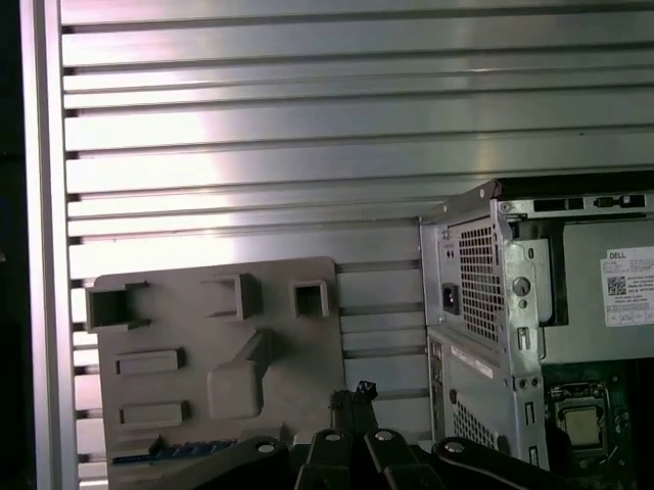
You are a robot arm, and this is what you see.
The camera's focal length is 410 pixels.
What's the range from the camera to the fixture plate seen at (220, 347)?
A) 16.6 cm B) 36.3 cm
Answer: B)
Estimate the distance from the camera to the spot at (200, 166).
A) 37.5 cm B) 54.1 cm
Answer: A)
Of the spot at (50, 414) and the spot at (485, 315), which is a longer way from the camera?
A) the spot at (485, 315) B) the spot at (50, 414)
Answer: B)
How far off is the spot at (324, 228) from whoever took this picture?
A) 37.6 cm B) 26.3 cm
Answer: A)
